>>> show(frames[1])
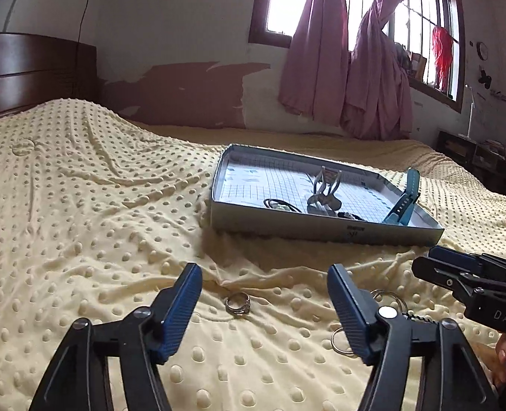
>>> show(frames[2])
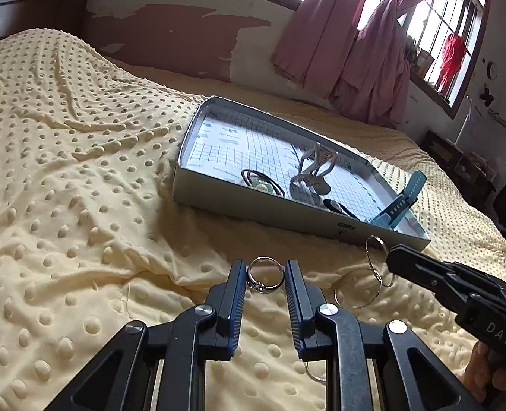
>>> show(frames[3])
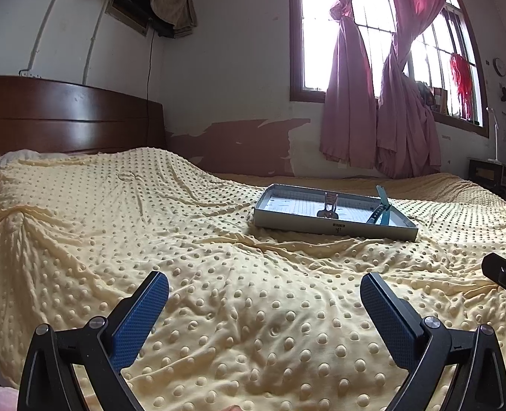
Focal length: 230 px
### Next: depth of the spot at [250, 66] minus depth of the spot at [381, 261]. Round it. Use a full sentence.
Relative to the camera, the spot at [250, 66] is deeper than the spot at [381, 261] by 0.98 m.

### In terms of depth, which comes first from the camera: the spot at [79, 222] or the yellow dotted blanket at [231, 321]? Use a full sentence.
Looking at the spot at [79, 222] and the yellow dotted blanket at [231, 321], the camera sits closer to the yellow dotted blanket at [231, 321].

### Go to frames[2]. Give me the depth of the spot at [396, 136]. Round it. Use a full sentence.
The distance from the camera to the spot at [396, 136] is 1.08 m.

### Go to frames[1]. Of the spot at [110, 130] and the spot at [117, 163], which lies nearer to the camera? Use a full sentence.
Measured from the camera, the closer of the spot at [110, 130] and the spot at [117, 163] is the spot at [117, 163].

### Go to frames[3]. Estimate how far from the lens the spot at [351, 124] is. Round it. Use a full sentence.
Relative to the camera, the spot at [351, 124] sits at a depth of 1.22 m.

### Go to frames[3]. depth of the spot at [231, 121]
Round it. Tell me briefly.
The spot at [231, 121] sits 1.40 m from the camera.

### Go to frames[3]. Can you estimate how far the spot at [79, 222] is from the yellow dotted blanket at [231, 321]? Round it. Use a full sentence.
The segment joining the yellow dotted blanket at [231, 321] and the spot at [79, 222] has a length of 0.32 m.

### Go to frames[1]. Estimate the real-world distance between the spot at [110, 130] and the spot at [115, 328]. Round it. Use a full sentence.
The vector from the spot at [110, 130] to the spot at [115, 328] has a length of 0.49 m.

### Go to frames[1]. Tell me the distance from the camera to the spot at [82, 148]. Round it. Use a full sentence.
The distance from the camera to the spot at [82, 148] is 0.33 m.

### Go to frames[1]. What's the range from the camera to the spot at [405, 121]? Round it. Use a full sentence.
The distance from the camera to the spot at [405, 121] is 1.15 m.

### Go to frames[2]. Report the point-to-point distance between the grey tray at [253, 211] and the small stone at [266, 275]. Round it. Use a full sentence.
Going straight from the grey tray at [253, 211] to the small stone at [266, 275] covers 0.06 m.

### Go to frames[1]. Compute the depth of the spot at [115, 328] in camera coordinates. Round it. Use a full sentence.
The z-distance from the camera to the spot at [115, 328] is 0.07 m.

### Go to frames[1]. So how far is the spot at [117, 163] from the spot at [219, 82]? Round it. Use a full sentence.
Going straight from the spot at [117, 163] to the spot at [219, 82] covers 0.91 m.

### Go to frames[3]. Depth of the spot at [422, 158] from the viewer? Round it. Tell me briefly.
The spot at [422, 158] sits 1.21 m from the camera.

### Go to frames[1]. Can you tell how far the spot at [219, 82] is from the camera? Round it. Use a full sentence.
The distance between the lens and the spot at [219, 82] is 1.06 m.

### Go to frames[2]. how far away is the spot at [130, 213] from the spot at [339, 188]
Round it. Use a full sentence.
The Euclidean distance from the spot at [339, 188] to the spot at [130, 213] measures 0.28 m.

